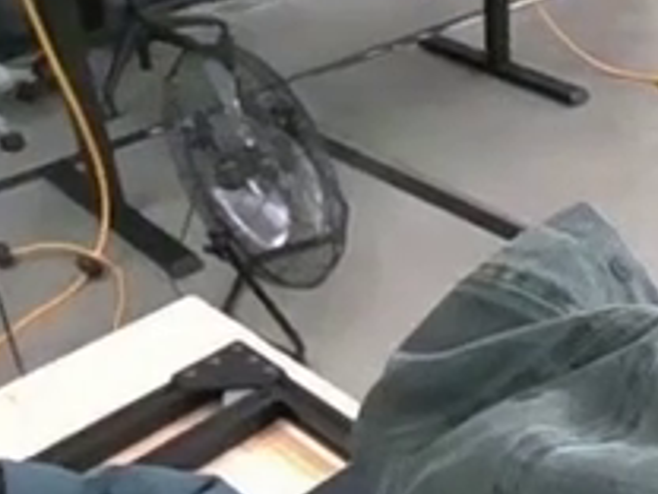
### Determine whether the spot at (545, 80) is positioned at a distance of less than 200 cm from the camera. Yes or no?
no

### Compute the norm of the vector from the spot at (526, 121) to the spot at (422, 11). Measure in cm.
around 104.6 cm

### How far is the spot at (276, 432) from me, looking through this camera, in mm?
around 723 mm

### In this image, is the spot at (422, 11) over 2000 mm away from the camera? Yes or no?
yes

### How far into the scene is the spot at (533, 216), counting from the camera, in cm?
around 258.1 cm

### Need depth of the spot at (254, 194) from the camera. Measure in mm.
around 2154 mm

